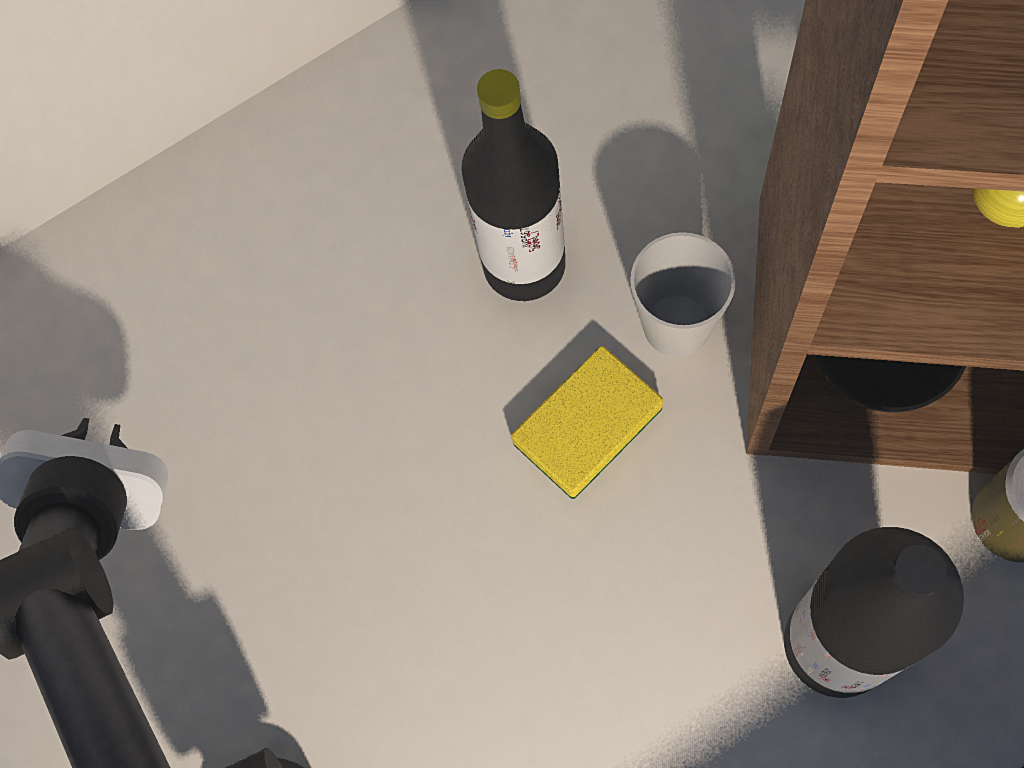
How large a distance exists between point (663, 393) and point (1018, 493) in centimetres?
30.7

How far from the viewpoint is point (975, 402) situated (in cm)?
114.0

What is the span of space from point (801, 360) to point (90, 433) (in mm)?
642

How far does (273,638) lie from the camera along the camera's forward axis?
3.720 ft

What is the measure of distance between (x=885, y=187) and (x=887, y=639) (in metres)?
0.310

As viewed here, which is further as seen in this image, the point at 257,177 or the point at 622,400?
the point at 257,177

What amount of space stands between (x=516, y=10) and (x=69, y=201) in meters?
0.466

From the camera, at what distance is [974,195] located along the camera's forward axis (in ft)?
2.954

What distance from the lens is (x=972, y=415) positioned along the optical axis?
113.7 cm

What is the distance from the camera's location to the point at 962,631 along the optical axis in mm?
1097

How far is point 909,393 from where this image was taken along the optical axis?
44.70 inches

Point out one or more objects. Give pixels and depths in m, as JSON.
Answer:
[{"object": "cup", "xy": [681, 291], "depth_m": 1.197}, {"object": "bottle", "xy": [514, 195], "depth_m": 1.032}]

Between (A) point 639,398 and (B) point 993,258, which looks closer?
(B) point 993,258

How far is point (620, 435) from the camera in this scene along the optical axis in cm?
114.3

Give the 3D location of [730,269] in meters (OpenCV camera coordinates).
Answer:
(0.179, -0.094, 1.103)

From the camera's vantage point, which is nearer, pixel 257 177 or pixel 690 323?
pixel 690 323

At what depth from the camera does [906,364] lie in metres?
1.151

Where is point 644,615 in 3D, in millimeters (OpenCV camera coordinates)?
(110, 192, 1119)
